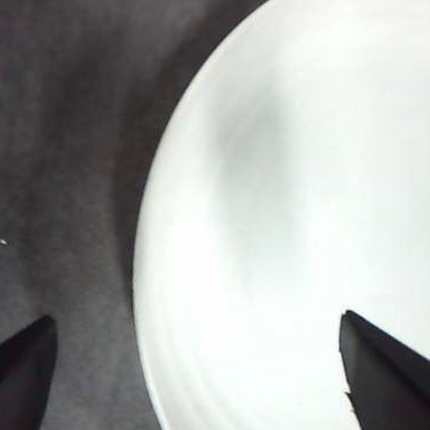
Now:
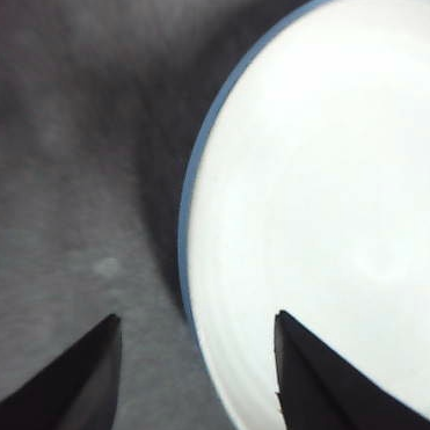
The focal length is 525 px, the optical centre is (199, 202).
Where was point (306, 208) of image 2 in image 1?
out of view
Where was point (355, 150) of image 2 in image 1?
out of view
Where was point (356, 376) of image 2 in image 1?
on the gripper
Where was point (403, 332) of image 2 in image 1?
out of view
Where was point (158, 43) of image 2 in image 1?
out of view
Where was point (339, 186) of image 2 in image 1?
out of view
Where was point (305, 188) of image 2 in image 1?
out of view
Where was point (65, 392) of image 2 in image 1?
on the gripper
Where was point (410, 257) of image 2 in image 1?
out of view
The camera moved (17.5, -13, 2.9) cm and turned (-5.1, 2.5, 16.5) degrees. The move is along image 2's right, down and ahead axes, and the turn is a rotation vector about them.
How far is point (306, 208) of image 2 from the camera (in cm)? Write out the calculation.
In image 1: out of view, so can't triangulate
Estimated depth ≈ 22.0 cm
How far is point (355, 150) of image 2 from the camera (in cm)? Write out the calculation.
In image 1: out of view, so can't triangulate
Estimated depth ≈ 23.1 cm
